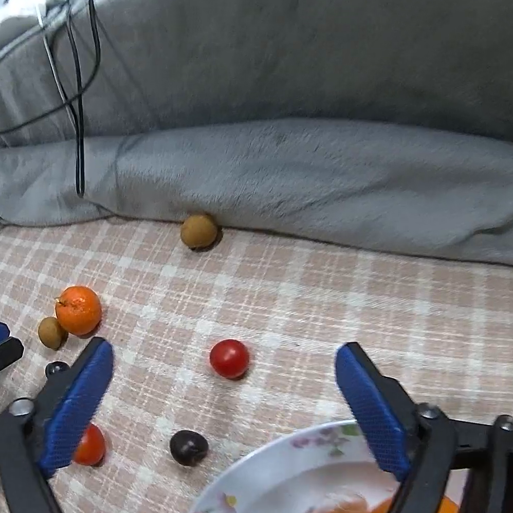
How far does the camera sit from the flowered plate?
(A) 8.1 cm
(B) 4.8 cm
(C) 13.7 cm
C
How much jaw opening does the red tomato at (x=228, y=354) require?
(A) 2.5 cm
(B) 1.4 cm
A
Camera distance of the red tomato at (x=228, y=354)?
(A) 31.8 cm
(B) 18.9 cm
B
